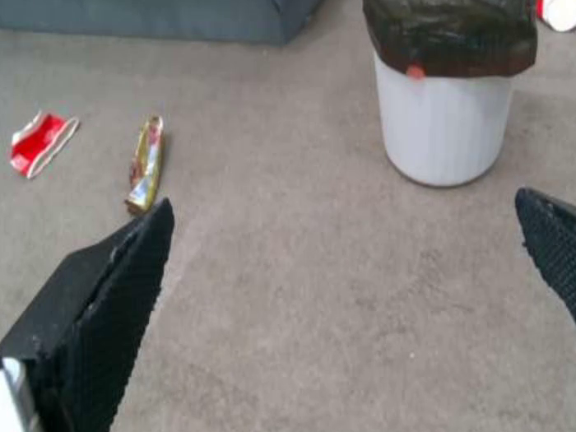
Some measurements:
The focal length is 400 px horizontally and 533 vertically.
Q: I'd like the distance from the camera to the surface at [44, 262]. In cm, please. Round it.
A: Approximately 73 centimeters
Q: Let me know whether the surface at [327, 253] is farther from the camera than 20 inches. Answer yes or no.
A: Yes
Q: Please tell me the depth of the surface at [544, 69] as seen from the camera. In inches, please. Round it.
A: Approximately 31 inches
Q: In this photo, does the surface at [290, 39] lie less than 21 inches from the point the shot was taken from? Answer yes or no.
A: No
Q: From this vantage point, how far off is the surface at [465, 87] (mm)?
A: Approximately 533 millimeters
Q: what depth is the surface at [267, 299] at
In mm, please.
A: Approximately 581 millimeters
